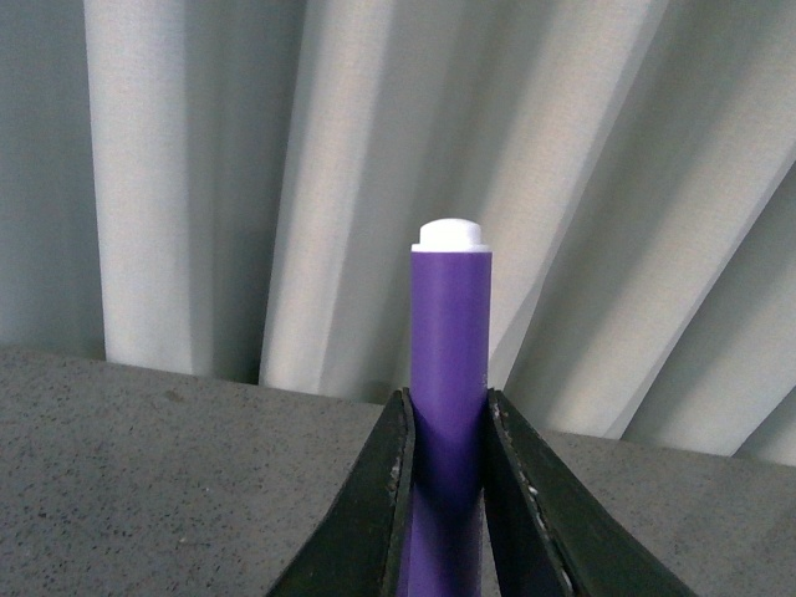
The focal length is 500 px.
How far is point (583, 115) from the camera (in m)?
0.292
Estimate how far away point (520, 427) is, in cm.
8.8
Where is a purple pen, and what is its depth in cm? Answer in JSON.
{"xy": [452, 264], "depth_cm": 8.7}
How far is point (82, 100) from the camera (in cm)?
31.0
